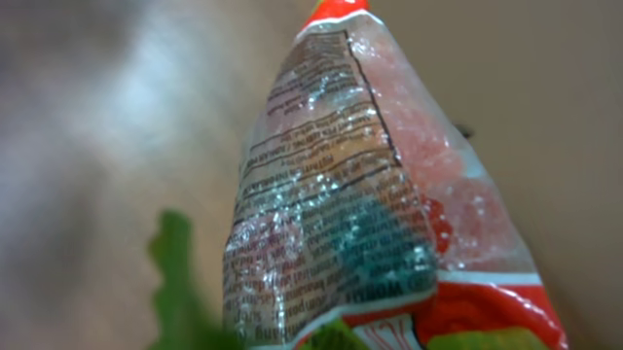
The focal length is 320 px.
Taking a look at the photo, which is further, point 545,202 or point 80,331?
point 545,202

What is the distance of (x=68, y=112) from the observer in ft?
1.142

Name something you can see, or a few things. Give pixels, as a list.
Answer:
- packet (331, 214)

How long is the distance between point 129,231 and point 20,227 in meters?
0.101

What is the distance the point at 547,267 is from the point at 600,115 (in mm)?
271

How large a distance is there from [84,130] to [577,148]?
0.519m

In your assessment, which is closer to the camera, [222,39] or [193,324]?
[193,324]

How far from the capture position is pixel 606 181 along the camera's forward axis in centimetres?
30.8

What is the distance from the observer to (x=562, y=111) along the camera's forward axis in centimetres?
29.9

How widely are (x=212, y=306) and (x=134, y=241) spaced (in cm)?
11.1

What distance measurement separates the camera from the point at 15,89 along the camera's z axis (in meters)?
0.339

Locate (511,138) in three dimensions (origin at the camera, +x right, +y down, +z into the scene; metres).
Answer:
(0.235, -0.041, 0.363)

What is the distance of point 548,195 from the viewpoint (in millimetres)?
372

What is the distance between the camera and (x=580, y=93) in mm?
278

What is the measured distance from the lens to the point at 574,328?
46.3 cm

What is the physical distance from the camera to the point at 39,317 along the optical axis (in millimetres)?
307

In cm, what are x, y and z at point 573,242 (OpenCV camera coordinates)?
(32.8, 8.5, 38.6)
